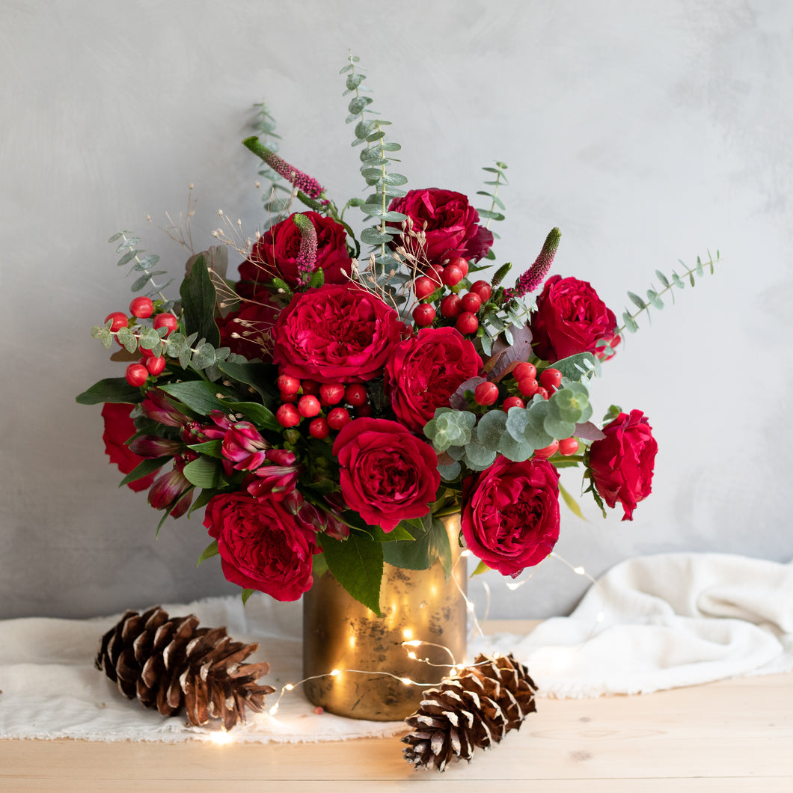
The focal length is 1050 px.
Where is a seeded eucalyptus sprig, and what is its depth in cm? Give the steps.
Location: (374, 163)
Edges: (351, 52), (392, 263)
Size in pixels = √((392 − 351)² + (263 − 52)²) = 215 px
Actual size ≈ 13.8 cm
Depth = focal length × actual size / size in pixels = 1050 × 13.8 / 215 = 67.4 cm
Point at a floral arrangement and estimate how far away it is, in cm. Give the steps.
Location: (368, 384)
Edges: (82, 393), (644, 417)
Size in pixels = √((644 − 82)² + (417 − 393)²) = 563 px
Actual size ≈ 34.3 cm
Depth = focal length × actual size / size in pixels = 1050 × 34.3 / 563 = 64.0 cm
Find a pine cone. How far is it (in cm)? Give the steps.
Location: (182, 668)
Edges: (102, 639), (270, 693)
Size in pixels = √((270 − 102)² + (693 − 639)²) = 176 px
Actual size ≈ 12.1 cm
Depth = focal length × actual size / size in pixels = 1050 × 12.1 / 176 = 72.2 cm
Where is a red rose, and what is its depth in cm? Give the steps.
Location: (336, 334)
Edges: (274, 342), (406, 328)
Size in pixels = √((406 − 274)² + (342 − 328)²) = 133 px
Actual size ≈ 7.8 cm
Depth = focal length × actual size / size in pixels = 1050 × 7.8 / 133 = 61.6 cm
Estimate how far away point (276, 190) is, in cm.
81.6
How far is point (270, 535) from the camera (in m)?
0.63
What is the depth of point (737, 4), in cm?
84.3
